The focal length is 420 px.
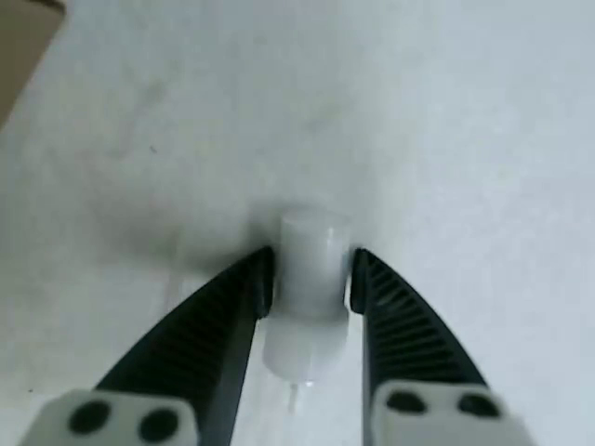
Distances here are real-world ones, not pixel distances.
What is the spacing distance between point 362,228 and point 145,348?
7.6cm

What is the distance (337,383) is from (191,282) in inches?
2.73

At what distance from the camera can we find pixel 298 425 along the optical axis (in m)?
0.167

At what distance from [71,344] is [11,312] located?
20 millimetres

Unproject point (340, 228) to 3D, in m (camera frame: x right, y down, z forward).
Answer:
(0.010, 0.001, 0.132)

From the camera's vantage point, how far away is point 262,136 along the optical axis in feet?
0.412

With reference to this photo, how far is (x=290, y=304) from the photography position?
13.3cm

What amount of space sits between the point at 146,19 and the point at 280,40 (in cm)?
3.6

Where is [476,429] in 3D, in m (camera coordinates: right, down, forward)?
(0.029, 0.036, 0.074)

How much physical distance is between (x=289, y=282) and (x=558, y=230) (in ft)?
0.322

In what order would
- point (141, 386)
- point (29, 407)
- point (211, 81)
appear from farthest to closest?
point (29, 407) → point (211, 81) → point (141, 386)

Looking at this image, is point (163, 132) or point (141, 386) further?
point (163, 132)

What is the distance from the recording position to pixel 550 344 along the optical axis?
0.167 metres

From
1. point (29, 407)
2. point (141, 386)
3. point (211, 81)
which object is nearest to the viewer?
point (141, 386)

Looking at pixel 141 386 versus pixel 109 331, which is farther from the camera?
pixel 109 331

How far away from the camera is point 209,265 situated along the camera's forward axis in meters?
0.138

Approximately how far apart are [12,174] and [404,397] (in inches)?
4.73

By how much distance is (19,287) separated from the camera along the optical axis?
131 millimetres

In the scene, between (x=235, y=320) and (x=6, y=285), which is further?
(x=6, y=285)

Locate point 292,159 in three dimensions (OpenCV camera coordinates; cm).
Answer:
(-0.5, -2.0, 12.9)

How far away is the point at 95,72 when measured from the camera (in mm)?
114

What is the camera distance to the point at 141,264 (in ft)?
0.440

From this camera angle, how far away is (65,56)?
4.41 inches
